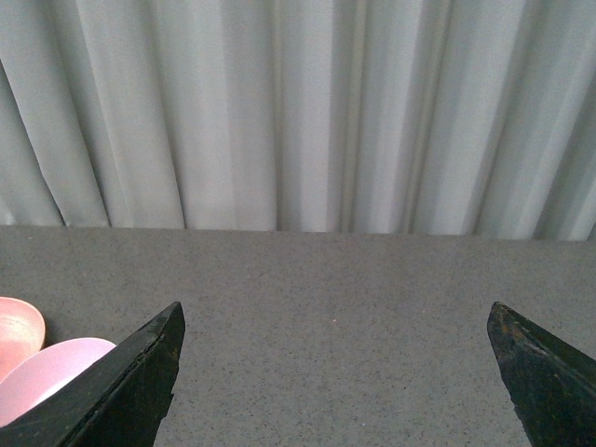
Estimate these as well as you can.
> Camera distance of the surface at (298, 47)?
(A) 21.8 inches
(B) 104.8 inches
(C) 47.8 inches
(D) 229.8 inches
(A)
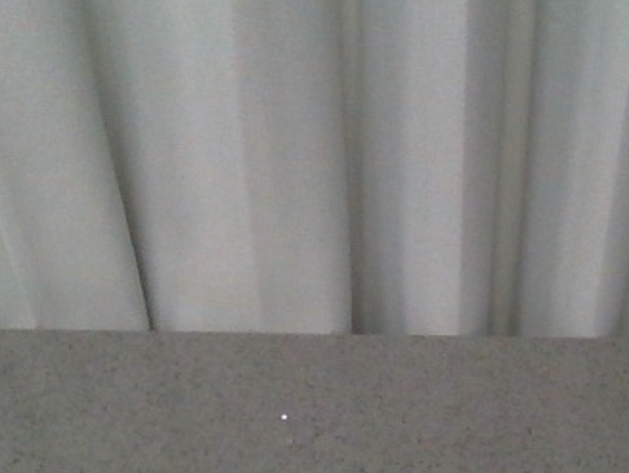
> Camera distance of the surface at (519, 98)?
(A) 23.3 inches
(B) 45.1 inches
(A)
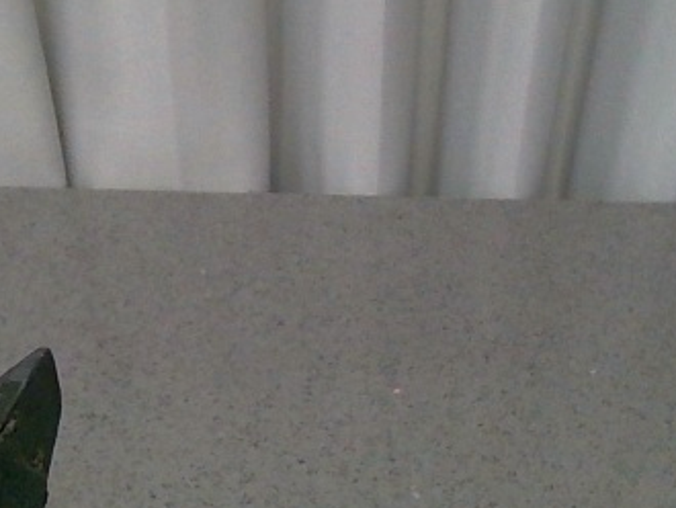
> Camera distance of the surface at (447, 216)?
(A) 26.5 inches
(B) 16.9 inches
(A)
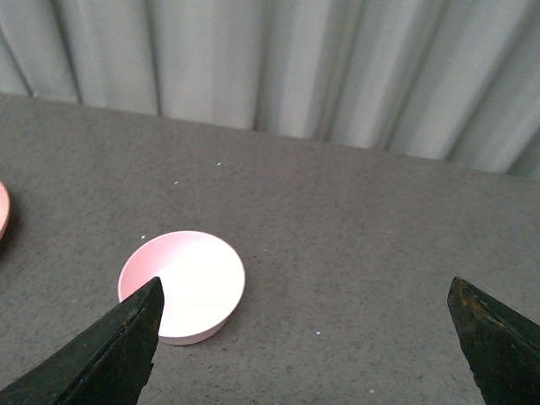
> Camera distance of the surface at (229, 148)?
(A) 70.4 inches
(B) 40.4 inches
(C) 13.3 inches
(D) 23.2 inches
(D)
